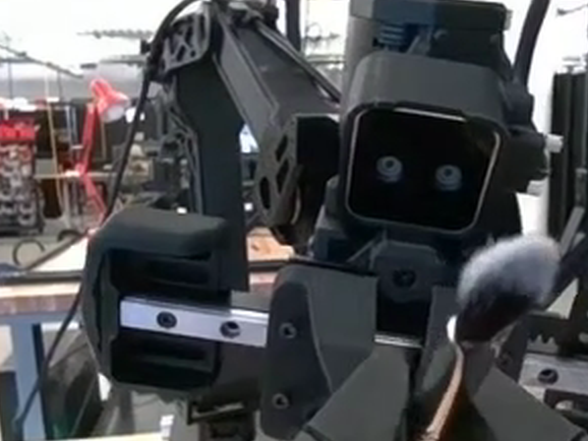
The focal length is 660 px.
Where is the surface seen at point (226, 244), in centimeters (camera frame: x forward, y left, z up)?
(21.1, 2.0, -0.8)

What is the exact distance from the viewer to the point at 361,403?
81 mm

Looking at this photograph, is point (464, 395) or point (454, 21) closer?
point (464, 395)

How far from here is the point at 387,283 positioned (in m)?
0.204

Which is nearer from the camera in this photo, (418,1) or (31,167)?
(418,1)

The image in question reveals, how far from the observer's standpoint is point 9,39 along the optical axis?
5.556 meters

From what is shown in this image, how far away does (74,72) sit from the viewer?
5.610 metres

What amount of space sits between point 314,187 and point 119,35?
5.568 meters

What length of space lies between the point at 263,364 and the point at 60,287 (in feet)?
5.152

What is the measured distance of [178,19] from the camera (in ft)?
1.635

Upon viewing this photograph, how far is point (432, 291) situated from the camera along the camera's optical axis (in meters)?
0.201

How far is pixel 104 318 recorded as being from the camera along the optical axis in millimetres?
211

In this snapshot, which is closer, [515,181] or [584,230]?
[515,181]

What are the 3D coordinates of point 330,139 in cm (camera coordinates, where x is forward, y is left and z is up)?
(30.9, -1.8, 3.7)

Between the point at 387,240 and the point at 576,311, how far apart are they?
6.3 centimetres

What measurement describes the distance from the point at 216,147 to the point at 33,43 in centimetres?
553.3

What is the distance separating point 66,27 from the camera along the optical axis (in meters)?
5.512
